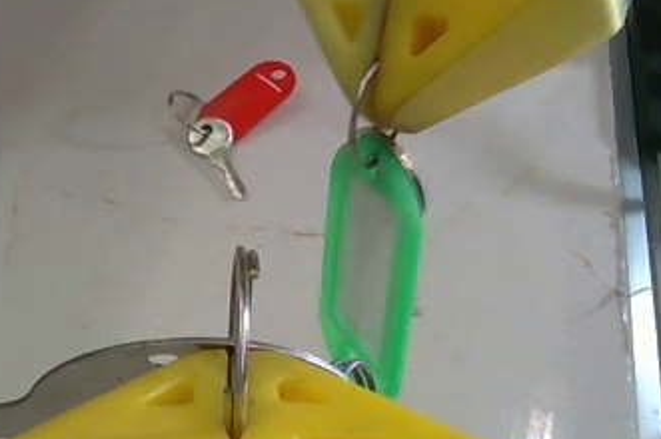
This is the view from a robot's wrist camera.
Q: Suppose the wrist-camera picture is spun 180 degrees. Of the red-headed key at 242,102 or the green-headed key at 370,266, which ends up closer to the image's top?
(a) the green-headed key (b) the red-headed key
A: (a) the green-headed key
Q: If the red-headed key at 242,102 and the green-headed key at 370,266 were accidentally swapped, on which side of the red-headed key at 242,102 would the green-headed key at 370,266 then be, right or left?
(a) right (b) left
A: (b) left
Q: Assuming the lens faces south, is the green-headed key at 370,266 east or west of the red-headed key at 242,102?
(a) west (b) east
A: (a) west
